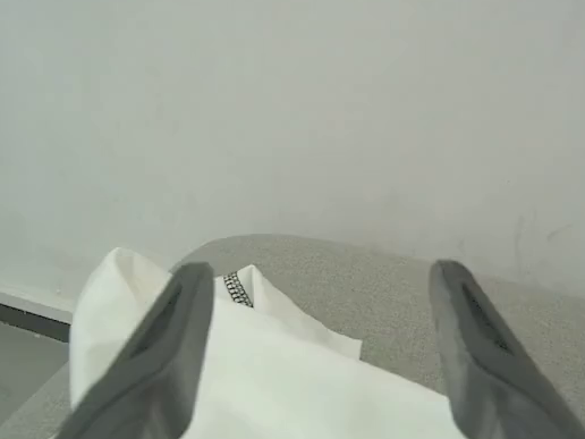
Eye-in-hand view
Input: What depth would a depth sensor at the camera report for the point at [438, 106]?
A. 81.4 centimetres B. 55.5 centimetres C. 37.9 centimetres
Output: B.
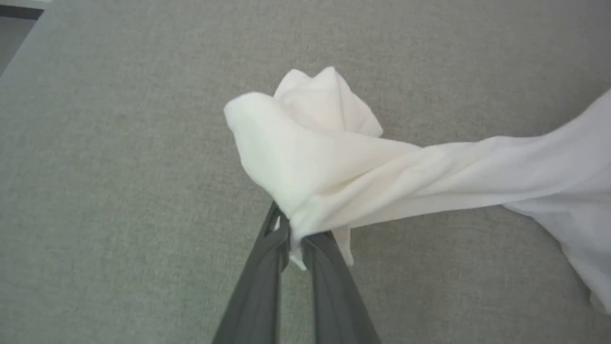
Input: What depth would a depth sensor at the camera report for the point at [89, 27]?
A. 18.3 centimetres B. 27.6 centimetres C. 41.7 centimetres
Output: A.
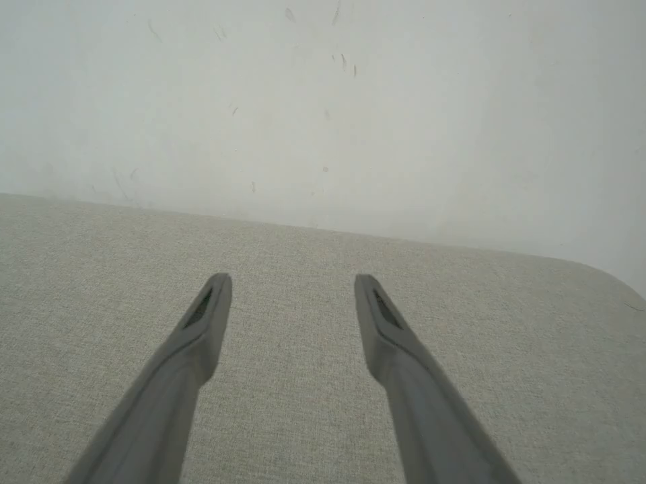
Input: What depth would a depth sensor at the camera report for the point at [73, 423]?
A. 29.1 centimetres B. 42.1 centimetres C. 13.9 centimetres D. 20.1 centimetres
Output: D.
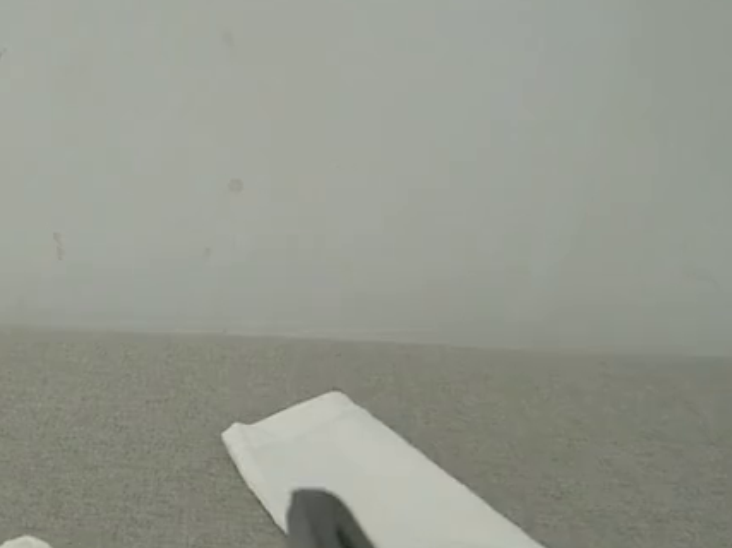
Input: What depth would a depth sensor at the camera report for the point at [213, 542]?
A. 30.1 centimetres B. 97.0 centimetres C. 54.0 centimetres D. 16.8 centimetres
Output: A.
